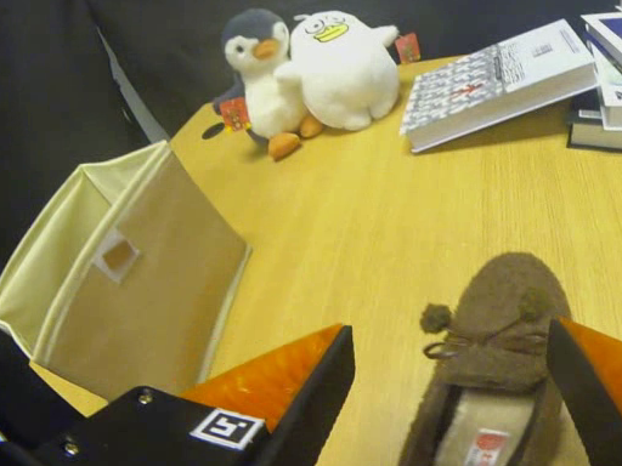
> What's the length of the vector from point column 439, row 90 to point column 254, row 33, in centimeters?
27.6 centimeters
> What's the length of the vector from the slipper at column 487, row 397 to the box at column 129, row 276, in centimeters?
29.7 centimeters
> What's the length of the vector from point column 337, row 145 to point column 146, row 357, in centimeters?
40.6 centimeters
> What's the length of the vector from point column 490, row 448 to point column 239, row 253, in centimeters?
34.7 centimeters
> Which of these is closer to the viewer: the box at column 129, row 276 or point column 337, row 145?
The box at column 129, row 276
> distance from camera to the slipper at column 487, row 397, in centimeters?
23.3 centimeters
